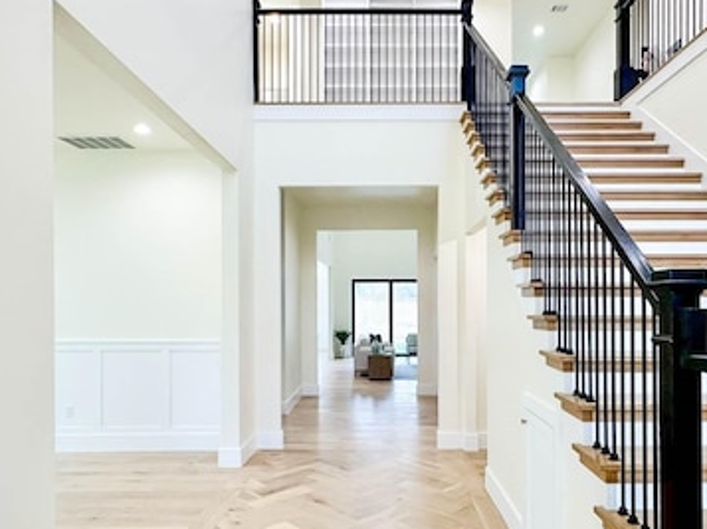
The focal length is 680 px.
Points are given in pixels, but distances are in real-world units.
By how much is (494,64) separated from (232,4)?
2190 millimetres

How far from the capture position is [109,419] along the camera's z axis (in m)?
6.21

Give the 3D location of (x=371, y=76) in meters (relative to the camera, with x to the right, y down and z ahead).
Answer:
(0.23, -2.27, 8.09)

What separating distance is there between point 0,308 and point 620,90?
5624mm

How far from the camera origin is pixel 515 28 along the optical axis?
34.9 ft

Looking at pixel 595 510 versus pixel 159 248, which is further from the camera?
pixel 159 248

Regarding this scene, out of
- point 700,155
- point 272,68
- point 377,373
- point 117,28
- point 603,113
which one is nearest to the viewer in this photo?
point 117,28

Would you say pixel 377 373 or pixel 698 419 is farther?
pixel 377 373

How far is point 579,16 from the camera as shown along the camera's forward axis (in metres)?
10.2

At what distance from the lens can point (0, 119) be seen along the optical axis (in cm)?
221

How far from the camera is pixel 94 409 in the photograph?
623cm

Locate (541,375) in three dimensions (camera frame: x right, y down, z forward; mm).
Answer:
(867, 507, 3070)

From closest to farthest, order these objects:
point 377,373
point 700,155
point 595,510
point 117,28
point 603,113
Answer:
point 595,510
point 117,28
point 700,155
point 603,113
point 377,373

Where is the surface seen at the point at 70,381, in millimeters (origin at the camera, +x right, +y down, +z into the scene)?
(-2379, 980, 6253)

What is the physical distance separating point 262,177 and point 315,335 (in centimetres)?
375

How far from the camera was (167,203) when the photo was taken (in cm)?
622

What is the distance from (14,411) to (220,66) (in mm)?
3303

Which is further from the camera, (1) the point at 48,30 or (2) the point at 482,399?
(2) the point at 482,399

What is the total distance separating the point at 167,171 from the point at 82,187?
0.75 meters

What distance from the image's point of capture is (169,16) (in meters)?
3.77

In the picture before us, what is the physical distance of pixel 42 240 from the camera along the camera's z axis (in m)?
2.48

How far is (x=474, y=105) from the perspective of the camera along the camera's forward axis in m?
5.60

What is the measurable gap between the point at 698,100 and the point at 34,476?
4.32m
